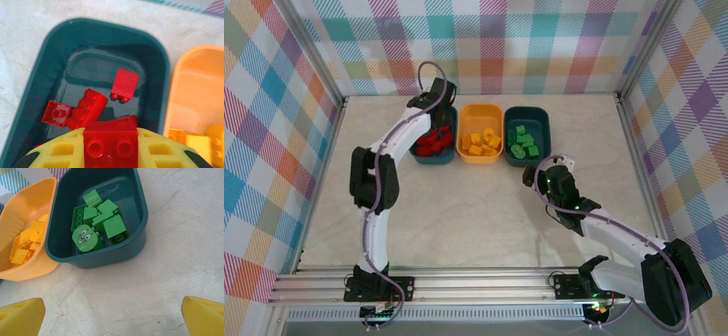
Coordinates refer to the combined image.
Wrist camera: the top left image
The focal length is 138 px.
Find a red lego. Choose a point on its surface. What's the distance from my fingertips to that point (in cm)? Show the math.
Where the fingertips would meet: at (111, 136), depth: about 9.3 cm
Red lego: at (110, 141), depth: about 6.6 cm
Forward = object depth - fingertip depth = 6.6 - 9.3 = -2.7 cm
Right of the fingertips: about -0.1 cm
Down from the fingertips: about -0.8 cm
Total distance = sqrt(forward^2 + right^2 + down^2) = sqrt((-2.7)^2 + (-0.1)^2 + (-0.8)^2) = 2.8 cm
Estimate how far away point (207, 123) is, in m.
0.220
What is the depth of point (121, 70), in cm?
20.1
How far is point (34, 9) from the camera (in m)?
0.252
